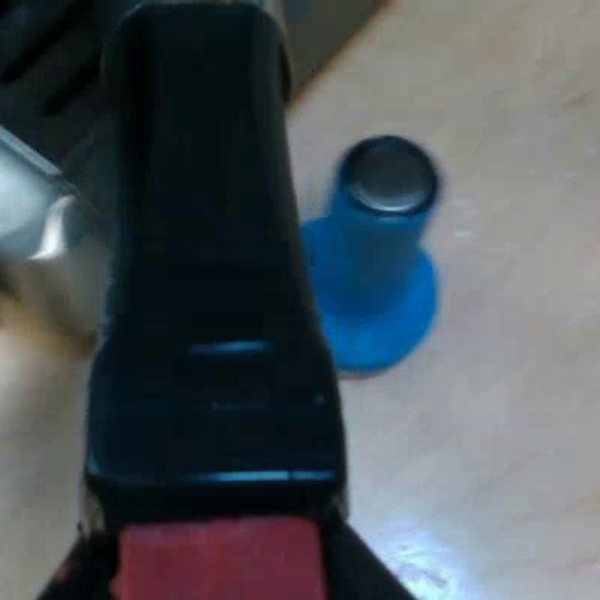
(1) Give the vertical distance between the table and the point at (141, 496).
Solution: 17.0 centimetres.
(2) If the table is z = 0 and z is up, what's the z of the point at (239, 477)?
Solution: 17.0 centimetres.
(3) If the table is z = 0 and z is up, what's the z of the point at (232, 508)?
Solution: 16.8 centimetres.
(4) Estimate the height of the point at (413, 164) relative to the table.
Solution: 6.8 centimetres.
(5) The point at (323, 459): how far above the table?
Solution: 16.8 centimetres.
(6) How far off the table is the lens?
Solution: 25.6 centimetres.
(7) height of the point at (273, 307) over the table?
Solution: 16.5 centimetres.
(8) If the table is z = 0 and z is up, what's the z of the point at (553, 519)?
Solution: 0.0 centimetres.
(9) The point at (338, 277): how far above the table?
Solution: 3.4 centimetres.
